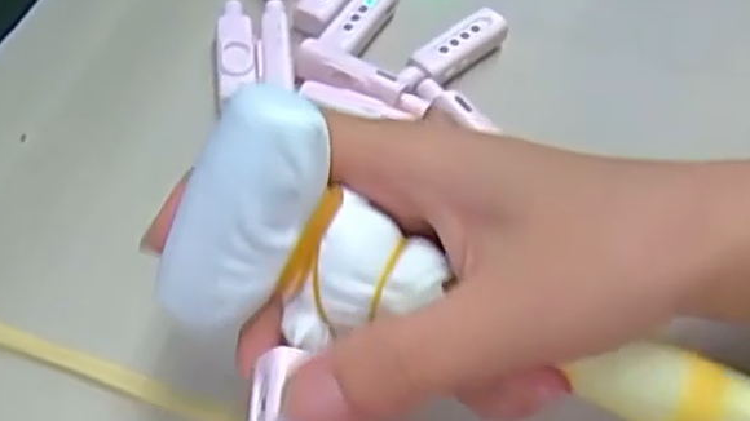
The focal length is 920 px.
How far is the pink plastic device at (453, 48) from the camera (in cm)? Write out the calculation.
Edge pixels: (405, 86), (503, 17)
Actual span ≈ 4.8 cm
Span in pixels = √((503 - 405)² + (86 - 17)²) = 120 px
Distance from the camera = focal length · actual span / span in pixels = 920 · 4.8 / 120 = 36.8 cm
